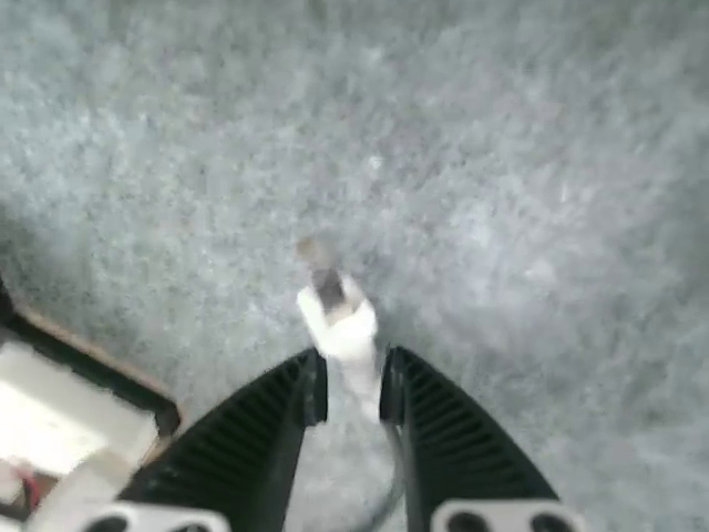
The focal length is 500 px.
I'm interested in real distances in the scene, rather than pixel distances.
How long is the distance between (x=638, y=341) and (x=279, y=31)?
10.6 centimetres

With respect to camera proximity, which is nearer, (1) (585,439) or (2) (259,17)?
(2) (259,17)

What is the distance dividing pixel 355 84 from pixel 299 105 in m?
0.01

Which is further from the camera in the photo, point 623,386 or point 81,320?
point 81,320

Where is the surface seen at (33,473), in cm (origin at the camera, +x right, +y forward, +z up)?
(-11.2, 17.0, -7.1)

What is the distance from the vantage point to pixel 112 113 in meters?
0.12

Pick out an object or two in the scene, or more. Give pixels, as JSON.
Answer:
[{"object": "plug", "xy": [338, 315]}]

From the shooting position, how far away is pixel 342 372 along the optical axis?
0.15 meters

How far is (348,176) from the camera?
0.11 meters

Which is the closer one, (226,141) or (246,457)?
(246,457)

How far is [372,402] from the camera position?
5.97 inches

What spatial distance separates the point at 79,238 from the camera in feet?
0.46

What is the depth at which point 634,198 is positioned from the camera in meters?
0.10

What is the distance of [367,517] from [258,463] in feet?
0.39

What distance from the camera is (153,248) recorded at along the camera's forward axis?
13.6 cm

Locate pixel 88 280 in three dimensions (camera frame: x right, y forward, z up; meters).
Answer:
(-0.082, 0.148, -0.004)

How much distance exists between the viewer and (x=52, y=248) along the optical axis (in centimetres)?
14.4

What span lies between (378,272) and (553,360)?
5.1 cm
